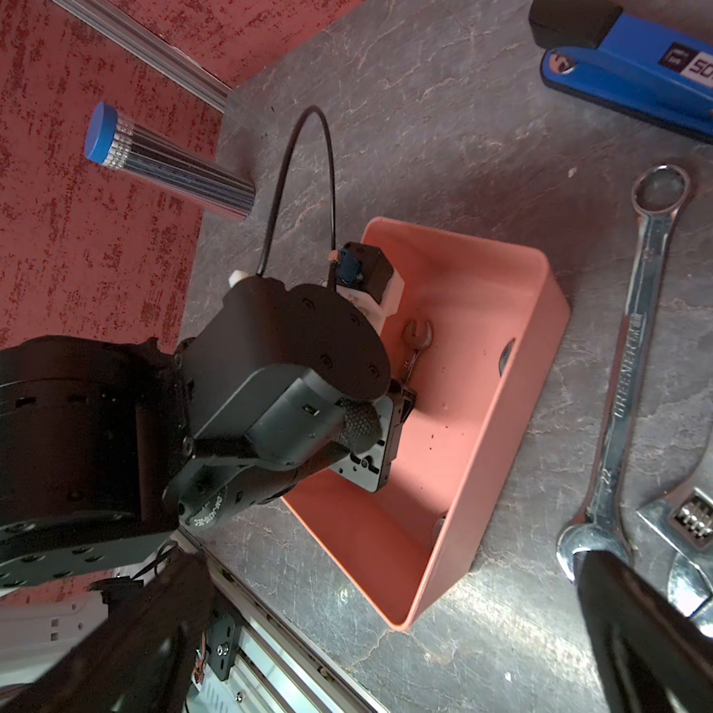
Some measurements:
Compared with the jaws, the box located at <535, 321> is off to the right.
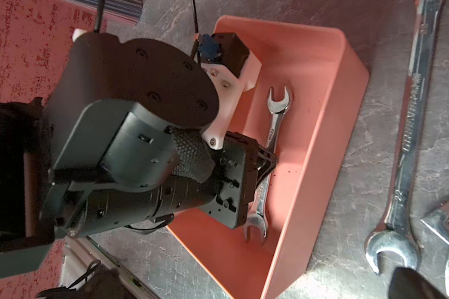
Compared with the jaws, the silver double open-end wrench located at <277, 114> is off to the right.
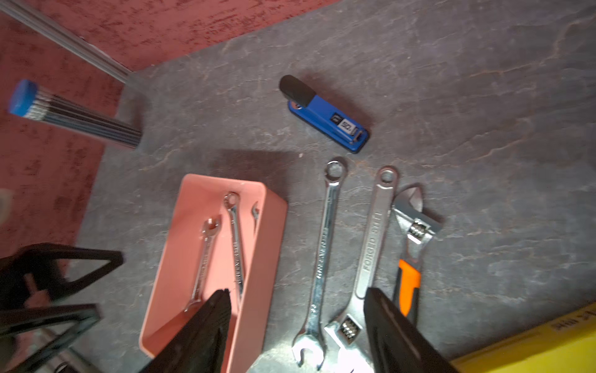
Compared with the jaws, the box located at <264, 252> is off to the left.
